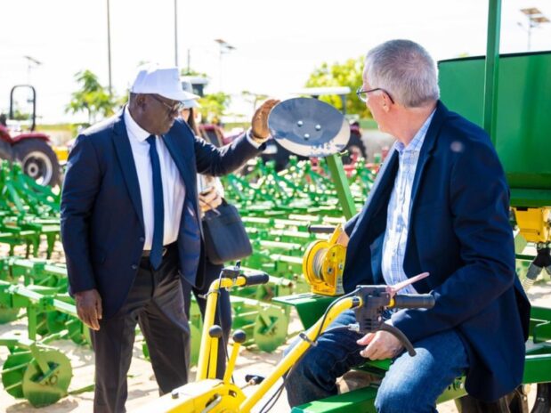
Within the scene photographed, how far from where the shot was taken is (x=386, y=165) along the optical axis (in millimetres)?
2858

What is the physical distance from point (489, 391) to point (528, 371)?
63 centimetres

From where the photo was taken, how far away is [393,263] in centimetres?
269

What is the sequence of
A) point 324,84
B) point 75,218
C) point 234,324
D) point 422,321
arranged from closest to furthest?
1. point 422,321
2. point 75,218
3. point 234,324
4. point 324,84

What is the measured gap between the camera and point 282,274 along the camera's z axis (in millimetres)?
7415

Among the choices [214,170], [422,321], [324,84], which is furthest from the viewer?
[324,84]

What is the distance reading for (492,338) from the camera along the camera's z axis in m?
2.53

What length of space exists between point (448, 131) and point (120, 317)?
1595 millimetres

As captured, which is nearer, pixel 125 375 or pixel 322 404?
pixel 322 404

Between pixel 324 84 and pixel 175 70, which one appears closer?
pixel 175 70

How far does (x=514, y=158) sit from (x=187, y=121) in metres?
1.80

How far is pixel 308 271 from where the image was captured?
9.98ft

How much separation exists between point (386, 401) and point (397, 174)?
33.5 inches

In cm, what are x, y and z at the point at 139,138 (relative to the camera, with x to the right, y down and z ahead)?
(-57, -29, 332)

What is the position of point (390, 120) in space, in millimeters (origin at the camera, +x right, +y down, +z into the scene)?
(380, -285, 2633)

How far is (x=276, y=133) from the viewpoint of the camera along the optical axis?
313 centimetres

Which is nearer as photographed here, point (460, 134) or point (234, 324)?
point (460, 134)

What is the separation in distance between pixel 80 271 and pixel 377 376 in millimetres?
1253

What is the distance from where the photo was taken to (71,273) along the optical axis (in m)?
3.21

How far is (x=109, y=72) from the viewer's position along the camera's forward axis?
28.3 metres

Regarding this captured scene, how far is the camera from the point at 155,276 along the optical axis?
3.41m

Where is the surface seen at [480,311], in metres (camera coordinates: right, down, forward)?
(0.64, 0.33, 2.48)

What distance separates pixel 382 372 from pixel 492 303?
49cm
